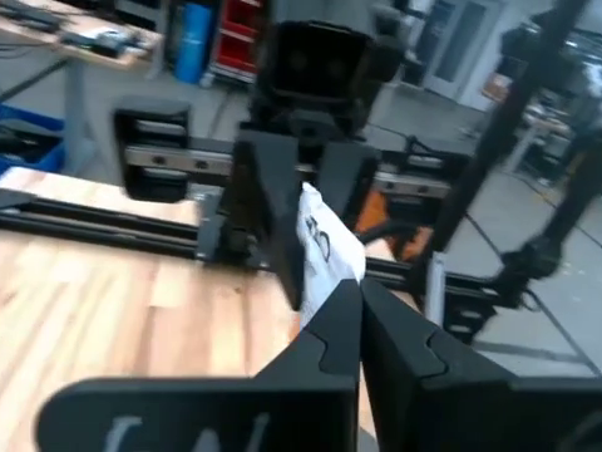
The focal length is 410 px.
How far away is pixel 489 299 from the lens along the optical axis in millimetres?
848

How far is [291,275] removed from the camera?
163 millimetres

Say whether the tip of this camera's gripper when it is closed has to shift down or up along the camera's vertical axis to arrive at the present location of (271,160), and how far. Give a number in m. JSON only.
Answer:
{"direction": "up", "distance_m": 0.051}

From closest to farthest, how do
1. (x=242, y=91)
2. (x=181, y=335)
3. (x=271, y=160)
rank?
(x=271, y=160) → (x=181, y=335) → (x=242, y=91)

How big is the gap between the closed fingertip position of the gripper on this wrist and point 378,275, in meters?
0.711

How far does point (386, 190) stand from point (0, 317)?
51.4 cm

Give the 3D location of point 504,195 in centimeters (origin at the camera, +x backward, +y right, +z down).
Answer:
(-443.5, 229.4, -34.7)

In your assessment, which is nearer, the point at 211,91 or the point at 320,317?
the point at 320,317

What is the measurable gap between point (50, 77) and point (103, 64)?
202.6 cm

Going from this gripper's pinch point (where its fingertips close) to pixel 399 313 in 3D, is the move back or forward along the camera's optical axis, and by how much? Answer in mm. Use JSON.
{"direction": "back", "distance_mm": 28}

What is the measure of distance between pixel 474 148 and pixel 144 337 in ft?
1.903

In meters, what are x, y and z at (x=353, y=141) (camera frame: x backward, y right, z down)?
(-0.224, 0.029, -0.047)

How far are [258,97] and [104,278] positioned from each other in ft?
1.615

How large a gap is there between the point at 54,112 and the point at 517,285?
303.2 cm

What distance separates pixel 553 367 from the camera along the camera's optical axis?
207.6 centimetres

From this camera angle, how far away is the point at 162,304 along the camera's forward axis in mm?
597

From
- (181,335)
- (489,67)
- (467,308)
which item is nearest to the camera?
(181,335)

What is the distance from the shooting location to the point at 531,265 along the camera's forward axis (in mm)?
799

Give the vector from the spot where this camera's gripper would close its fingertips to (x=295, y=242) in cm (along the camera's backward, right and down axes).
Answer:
(-6.1, -1.8, -1.3)

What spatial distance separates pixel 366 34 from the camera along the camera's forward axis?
7.38 inches

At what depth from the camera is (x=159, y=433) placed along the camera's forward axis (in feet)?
0.117

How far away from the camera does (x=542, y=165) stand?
16.822ft

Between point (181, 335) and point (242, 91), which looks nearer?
point (181, 335)

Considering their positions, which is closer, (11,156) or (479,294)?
(479,294)

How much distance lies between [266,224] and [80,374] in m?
0.407

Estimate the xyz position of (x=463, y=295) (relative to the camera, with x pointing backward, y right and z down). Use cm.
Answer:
(-82.6, 33.9, 14.5)

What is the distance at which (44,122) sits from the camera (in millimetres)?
2279
